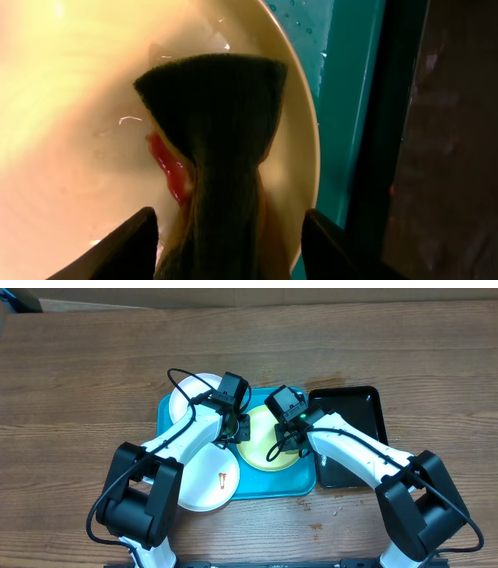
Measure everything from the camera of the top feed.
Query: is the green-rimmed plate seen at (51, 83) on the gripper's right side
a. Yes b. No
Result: b.
